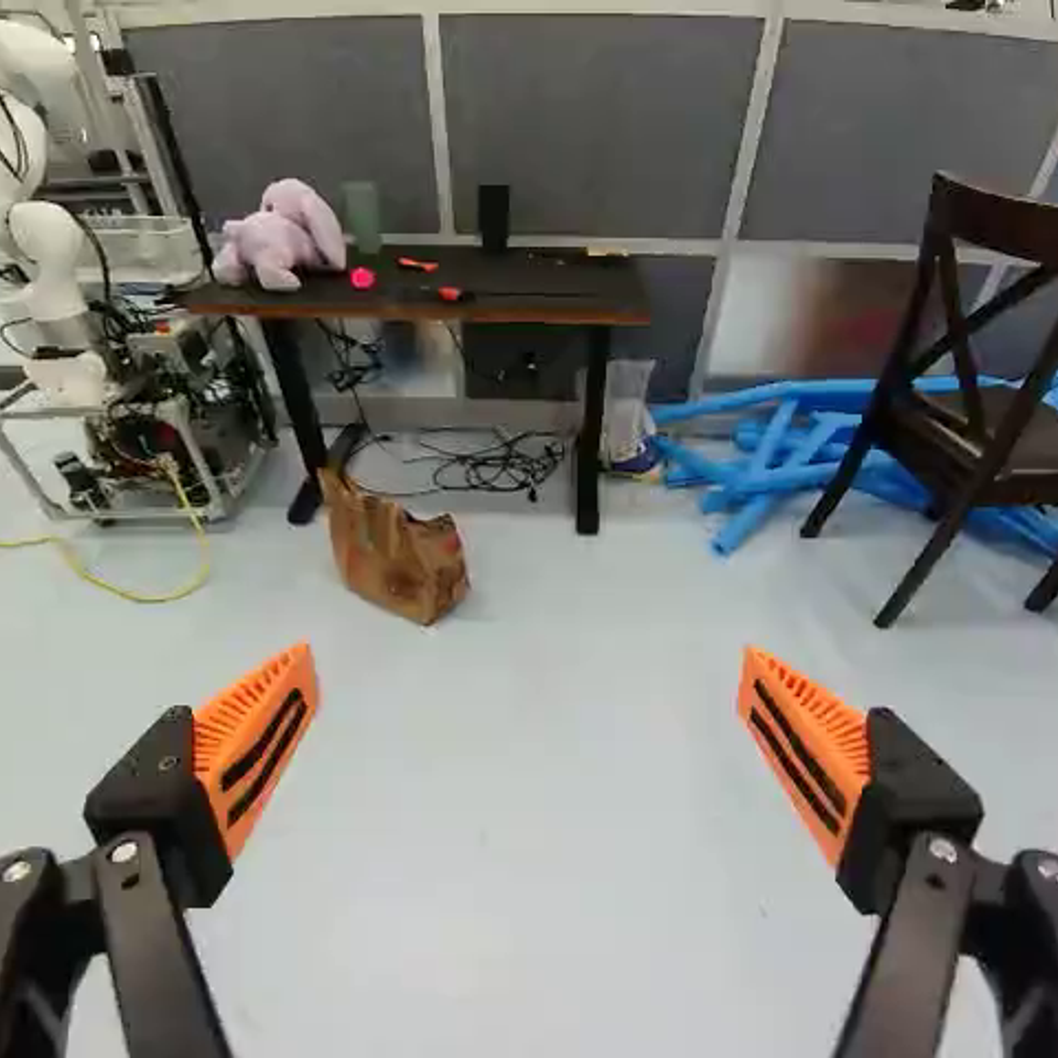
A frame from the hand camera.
Operator: Find the real distance, not the image one, between the bench located at <576, 287> and the brown bag located at <395, 558>. Report lengths in m. Roughly is fine.
Robot: 0.8 metres
Operator: What's the actual width across the plush toy located at <278, 236>? Report lengths in m. Roughly is fine.
Robot: 0.2 metres
Operator: How long is the plush toy located at <278, 236> at its longest point? Report lengths in m. Roughly is fine.
Robot: 0.3 metres
Operator: How far is the leg located at <296, 419> located from the plush toy located at <278, 236>? Report lengths in m. Roughly is fine.
Robot: 0.5 metres
Operator: The leg located at <296, 419> or the pink ball located at <362, 276>: which one is nearer the camera?
Robot: The pink ball
Operator: Estimate the distance from the camera to the bench located at <576, 287>. Report lengths in m. Roughly is fine.
Robot: 1.3 metres
